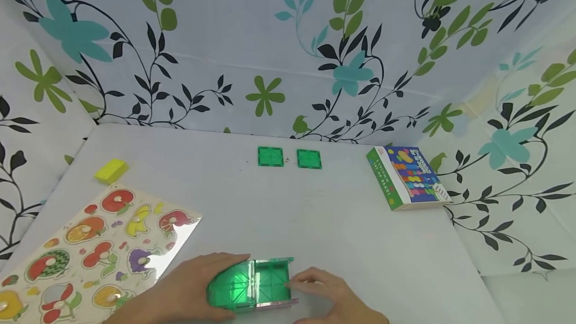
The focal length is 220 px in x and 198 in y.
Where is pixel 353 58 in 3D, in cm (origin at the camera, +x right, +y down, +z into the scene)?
(15.3, -26.7, 52.0)

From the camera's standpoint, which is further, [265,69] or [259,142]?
[259,142]

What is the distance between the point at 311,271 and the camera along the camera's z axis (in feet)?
1.288

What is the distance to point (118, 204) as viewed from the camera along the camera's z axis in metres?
0.491

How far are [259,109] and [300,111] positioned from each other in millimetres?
117

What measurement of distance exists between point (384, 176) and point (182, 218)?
557mm

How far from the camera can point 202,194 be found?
0.549m

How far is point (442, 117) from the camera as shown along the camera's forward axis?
70.2 centimetres

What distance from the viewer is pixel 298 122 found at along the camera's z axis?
67.8 centimetres

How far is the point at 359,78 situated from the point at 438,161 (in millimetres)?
423

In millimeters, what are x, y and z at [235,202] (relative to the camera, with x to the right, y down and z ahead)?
(-130, 112, 551)

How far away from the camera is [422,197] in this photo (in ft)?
2.022

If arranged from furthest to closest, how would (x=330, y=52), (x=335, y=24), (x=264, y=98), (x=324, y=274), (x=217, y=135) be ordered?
(x=217, y=135) > (x=264, y=98) > (x=330, y=52) > (x=335, y=24) > (x=324, y=274)

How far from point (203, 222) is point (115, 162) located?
0.843ft

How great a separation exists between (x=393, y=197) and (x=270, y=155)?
0.376 metres

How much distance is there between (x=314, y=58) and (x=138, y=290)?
62.3 cm

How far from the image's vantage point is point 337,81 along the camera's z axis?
0.570 metres

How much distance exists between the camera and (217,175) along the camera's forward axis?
1.942 feet

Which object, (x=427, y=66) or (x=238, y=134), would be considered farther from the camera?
(x=238, y=134)

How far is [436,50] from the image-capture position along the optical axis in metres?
0.511

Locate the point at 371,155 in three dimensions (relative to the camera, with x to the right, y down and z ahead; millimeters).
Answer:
(272, -25, 721)

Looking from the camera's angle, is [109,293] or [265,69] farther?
[265,69]

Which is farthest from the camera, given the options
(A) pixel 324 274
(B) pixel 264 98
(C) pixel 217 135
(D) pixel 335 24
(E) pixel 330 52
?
(C) pixel 217 135
